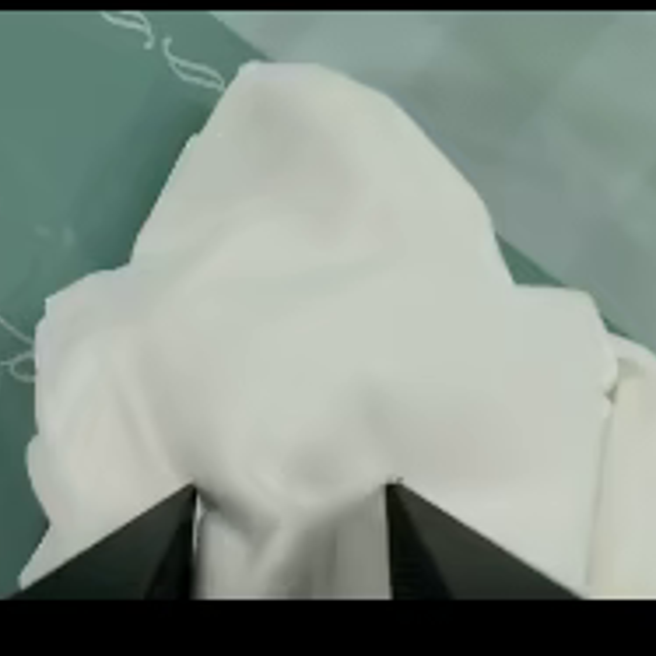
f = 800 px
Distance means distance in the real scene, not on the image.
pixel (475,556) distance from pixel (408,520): 2.5 cm.
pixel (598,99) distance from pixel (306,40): 10.0 cm.
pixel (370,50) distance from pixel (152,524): 19.0 cm.
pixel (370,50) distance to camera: 28.4 cm.
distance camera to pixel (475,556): 15.0 cm.
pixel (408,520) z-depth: 17.3 cm.
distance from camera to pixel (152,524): 16.2 cm.
